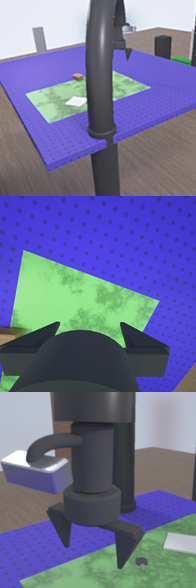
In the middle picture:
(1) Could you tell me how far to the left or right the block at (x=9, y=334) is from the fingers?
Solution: 18 cm left
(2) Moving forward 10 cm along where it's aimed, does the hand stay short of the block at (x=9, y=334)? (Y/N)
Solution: N
